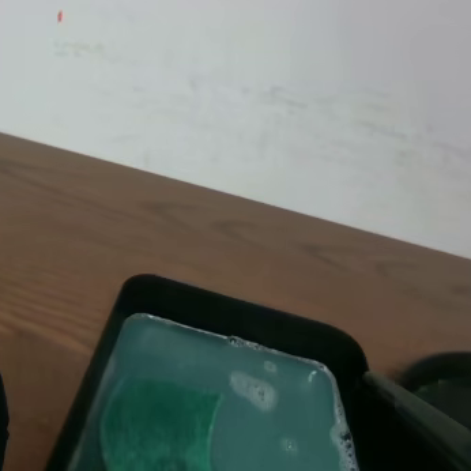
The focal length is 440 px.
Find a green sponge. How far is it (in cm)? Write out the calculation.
Position in the image: (157, 421)
Opposite edges: (101, 431), (211, 431)
Apparent span = 211 − 101 = 110 px
Physical span ≈ 6.3 cm
Distance from the camera = focal length × physical span ÷ apparent span = 440 × 6.3 ÷ 110 = 25.2 cm
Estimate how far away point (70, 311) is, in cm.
35.2
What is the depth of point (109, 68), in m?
0.549
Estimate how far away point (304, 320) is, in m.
0.342
